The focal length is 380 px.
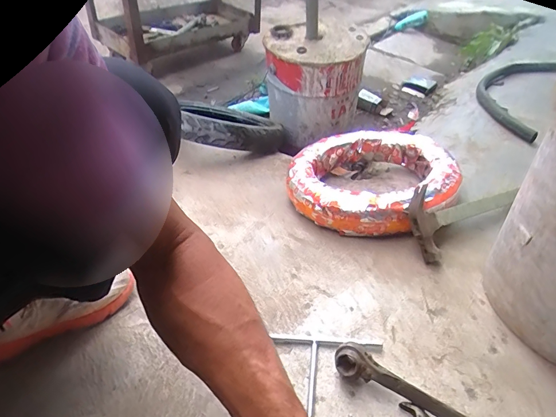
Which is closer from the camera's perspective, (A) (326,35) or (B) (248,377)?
(B) (248,377)

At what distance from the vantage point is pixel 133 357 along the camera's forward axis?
1.796 ft

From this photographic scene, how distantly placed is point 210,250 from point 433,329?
0.375m

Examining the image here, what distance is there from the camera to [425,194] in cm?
68.8

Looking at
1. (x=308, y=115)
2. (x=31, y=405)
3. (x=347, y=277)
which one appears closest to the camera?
(x=31, y=405)

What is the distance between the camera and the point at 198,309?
323mm

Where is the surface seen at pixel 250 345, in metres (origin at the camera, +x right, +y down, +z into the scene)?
(-0.023, 0.114, 0.315)

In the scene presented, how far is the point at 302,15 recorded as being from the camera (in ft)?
8.388

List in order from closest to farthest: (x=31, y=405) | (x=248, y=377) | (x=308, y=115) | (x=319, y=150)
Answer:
(x=248, y=377) → (x=31, y=405) → (x=319, y=150) → (x=308, y=115)

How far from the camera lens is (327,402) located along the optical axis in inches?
18.92

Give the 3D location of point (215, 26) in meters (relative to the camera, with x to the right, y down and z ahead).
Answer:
(-0.301, -0.872, 1.819)

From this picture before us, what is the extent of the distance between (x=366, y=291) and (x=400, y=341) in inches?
3.79

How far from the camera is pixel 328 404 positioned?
1.567ft

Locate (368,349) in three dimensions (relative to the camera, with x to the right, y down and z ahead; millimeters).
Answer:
(125, 194, 524)

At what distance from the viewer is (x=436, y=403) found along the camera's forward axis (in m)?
0.452

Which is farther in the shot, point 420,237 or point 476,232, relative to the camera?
point 476,232

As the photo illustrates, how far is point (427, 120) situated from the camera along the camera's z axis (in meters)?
1.204

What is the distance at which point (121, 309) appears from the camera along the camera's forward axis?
0.620 metres

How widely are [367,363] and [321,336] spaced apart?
0.087m

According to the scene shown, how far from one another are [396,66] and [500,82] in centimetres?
65.4

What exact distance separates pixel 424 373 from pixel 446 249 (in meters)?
0.253

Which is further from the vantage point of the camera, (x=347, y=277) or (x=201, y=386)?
(x=347, y=277)

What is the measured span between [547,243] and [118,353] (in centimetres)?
59.6
